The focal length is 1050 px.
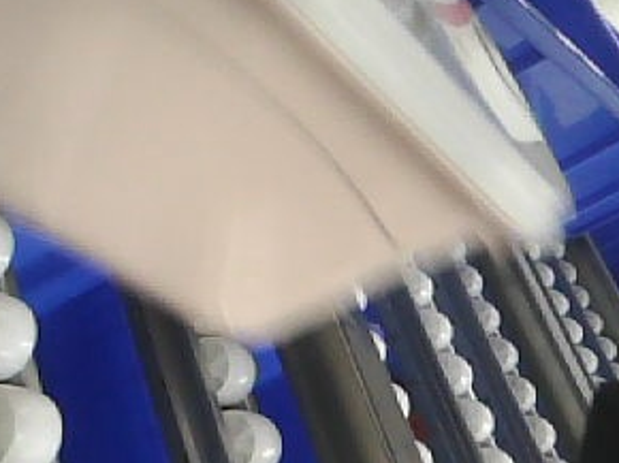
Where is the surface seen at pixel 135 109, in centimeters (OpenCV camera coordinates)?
(-3.9, -2.8, 23.5)

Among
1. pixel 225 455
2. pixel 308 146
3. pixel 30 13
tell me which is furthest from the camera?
pixel 225 455

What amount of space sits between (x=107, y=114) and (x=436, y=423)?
0.420 metres

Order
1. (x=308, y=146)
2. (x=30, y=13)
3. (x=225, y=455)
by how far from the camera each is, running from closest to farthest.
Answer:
1. (x=30, y=13)
2. (x=308, y=146)
3. (x=225, y=455)

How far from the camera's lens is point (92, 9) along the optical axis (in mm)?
210

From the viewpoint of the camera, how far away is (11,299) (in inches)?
14.18

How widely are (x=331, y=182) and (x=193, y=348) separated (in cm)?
19.9

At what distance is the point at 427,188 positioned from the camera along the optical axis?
0.277 metres

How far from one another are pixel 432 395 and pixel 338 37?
419mm

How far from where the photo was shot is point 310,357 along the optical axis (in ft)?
1.580

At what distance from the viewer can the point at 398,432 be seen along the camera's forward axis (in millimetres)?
481

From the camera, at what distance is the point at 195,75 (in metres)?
0.228

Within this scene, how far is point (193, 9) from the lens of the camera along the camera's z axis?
213 millimetres

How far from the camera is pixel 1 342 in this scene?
1.130 feet

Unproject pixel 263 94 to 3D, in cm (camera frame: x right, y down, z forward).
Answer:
(-1.0, -3.1, 23.7)

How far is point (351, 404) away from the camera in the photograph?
1.563 feet

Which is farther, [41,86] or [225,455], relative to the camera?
[225,455]

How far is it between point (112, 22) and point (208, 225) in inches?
3.06

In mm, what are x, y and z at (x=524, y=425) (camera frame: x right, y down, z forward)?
(132, 120, 663)

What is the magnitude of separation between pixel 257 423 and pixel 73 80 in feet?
0.889

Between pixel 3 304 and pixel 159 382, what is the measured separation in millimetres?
104
